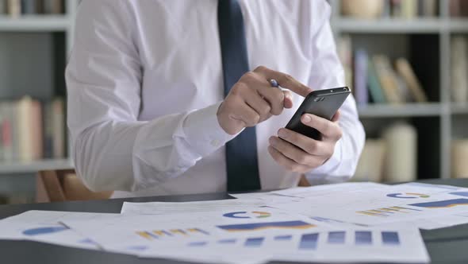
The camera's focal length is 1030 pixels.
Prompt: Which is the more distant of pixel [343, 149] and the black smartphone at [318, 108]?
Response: Pixel [343, 149]

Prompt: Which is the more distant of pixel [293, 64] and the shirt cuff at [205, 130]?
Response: Pixel [293, 64]

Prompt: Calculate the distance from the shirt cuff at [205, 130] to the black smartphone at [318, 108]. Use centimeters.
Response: Approx. 25.9 centimeters

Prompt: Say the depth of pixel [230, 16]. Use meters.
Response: Approx. 2.261 meters

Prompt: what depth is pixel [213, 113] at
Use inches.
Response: Approx. 77.0 inches

